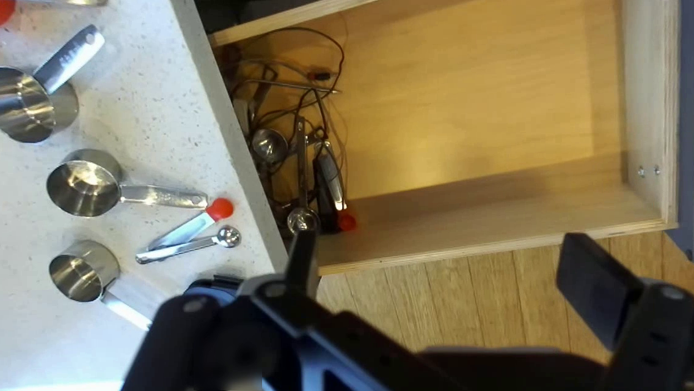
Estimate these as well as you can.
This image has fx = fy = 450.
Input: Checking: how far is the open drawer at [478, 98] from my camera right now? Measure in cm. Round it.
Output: 46 cm.
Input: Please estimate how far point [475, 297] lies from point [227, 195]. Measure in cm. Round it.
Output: 121 cm.
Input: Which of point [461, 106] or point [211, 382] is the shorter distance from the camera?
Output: Point [211, 382].
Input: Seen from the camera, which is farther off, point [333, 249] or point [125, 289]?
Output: Point [333, 249].
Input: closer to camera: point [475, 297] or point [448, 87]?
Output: Point [448, 87].
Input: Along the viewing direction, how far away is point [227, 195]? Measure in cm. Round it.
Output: 40 cm.
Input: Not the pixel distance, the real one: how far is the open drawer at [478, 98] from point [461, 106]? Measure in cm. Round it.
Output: 2 cm.
